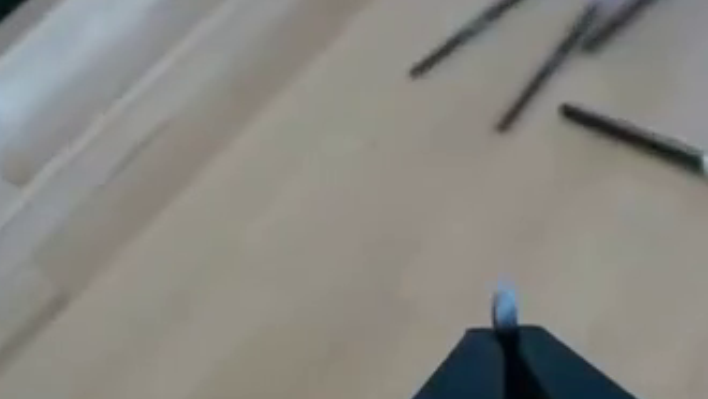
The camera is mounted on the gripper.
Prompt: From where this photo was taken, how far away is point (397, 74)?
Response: 42.7 centimeters

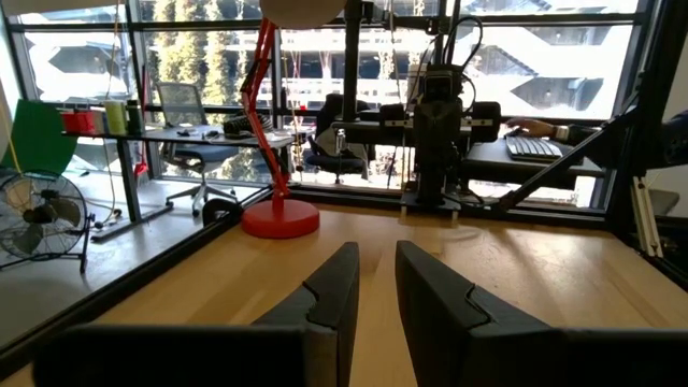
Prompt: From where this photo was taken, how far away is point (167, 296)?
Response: 43.6 centimeters

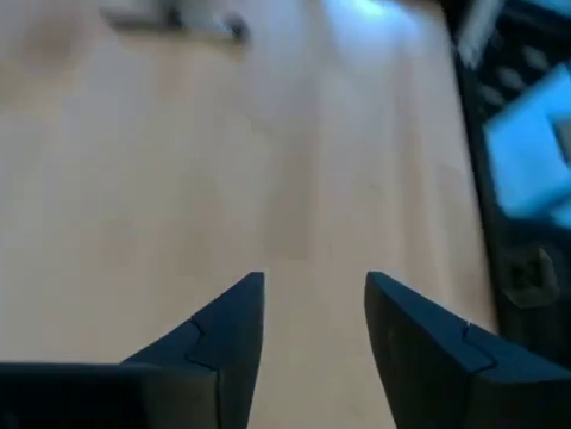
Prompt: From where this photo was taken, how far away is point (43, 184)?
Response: 28.6 centimeters

